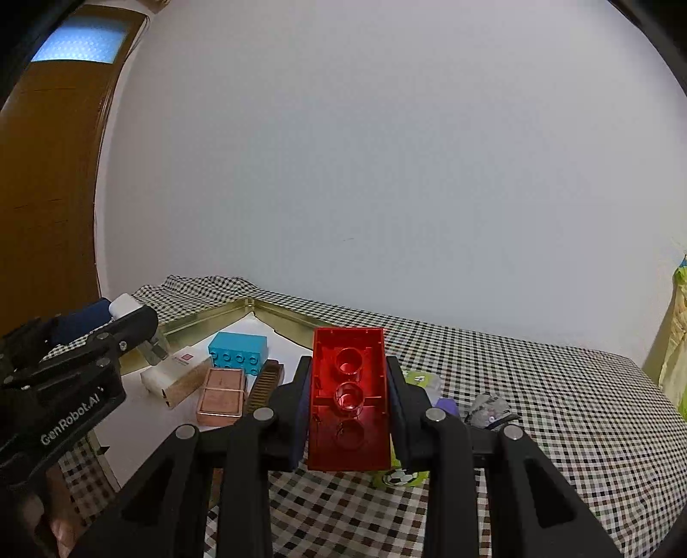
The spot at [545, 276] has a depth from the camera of 15.9 in.
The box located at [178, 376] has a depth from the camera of 9.0 in.
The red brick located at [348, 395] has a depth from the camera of 4.1 in.
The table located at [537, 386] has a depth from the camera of 12.2 in.
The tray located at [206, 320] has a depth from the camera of 13.7 in.
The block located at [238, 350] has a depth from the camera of 11.0 in.
